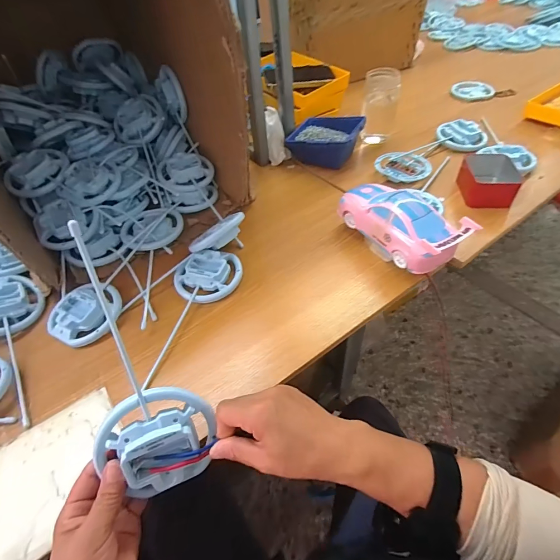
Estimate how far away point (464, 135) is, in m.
0.70
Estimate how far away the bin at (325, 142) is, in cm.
71.4
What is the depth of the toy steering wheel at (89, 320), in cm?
49.1
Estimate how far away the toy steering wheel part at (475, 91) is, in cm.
87.2
